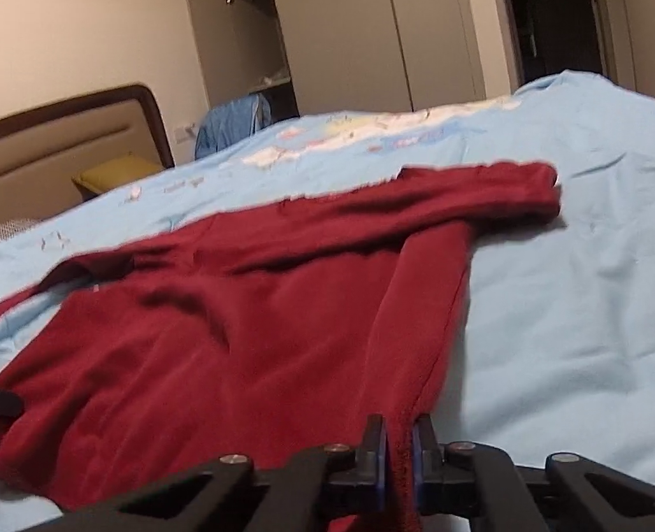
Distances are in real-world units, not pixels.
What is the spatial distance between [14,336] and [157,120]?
2.286 meters

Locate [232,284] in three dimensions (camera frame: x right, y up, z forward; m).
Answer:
(-0.074, -0.013, 0.363)

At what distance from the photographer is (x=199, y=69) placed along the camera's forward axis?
10.091ft

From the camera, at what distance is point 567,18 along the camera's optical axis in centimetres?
363.9

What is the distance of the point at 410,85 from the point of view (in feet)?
9.704

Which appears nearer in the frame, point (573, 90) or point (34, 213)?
point (573, 90)

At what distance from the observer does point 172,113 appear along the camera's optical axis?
2.884 metres

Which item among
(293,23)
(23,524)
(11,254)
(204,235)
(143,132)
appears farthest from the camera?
(293,23)

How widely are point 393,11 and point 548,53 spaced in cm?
193.4

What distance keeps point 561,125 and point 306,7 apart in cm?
281.6

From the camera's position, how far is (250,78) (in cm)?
354.2

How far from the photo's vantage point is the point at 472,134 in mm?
881

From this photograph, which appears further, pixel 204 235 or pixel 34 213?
pixel 34 213

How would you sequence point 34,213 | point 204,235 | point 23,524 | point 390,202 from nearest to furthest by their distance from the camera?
point 23,524 < point 390,202 < point 204,235 < point 34,213

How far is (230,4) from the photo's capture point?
129.48 inches

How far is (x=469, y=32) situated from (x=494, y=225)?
280.4cm

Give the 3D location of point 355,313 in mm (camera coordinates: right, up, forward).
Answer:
(18, -30, 302)

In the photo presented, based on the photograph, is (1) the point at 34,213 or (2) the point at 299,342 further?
(1) the point at 34,213

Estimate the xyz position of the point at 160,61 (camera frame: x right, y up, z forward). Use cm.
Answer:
(-112.9, 134.1, 277.1)

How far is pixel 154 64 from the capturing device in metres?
2.731

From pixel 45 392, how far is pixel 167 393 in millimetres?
129

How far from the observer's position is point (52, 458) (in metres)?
0.252

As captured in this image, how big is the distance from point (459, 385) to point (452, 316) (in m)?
0.047
